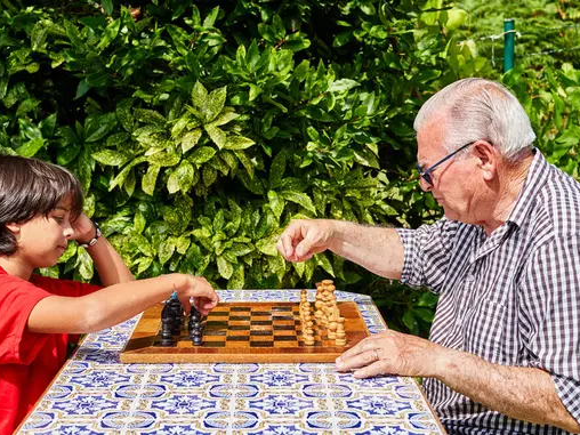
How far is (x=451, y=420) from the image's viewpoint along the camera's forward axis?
2.99 m

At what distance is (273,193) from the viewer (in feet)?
14.0

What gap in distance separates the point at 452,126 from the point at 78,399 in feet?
4.99

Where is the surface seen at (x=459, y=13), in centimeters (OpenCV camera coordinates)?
(112, -135, 569)

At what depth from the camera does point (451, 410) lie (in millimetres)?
2990

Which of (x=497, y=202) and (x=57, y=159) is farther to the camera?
(x=57, y=159)

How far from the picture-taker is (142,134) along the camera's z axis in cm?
417

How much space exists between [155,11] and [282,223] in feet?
4.33

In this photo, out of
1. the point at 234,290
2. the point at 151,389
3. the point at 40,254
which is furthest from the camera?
the point at 234,290

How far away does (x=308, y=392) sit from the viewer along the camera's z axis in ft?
8.37

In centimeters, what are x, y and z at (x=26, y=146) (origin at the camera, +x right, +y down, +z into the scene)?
(-127, -34, 413)

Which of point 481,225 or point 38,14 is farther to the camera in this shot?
point 38,14

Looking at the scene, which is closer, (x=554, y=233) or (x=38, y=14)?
(x=554, y=233)

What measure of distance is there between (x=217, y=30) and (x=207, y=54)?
5.8 inches

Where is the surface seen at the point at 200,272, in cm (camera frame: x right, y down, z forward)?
(-44, 27, 424)

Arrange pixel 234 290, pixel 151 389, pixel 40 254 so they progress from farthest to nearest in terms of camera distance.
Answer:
pixel 234 290 → pixel 40 254 → pixel 151 389

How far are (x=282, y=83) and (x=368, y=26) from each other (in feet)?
2.65

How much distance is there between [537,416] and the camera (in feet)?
8.42

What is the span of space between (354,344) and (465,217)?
619 millimetres

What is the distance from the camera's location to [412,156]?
486cm

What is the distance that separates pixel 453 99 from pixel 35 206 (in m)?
1.51

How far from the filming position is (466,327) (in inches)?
120

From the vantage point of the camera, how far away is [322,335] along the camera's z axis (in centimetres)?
311
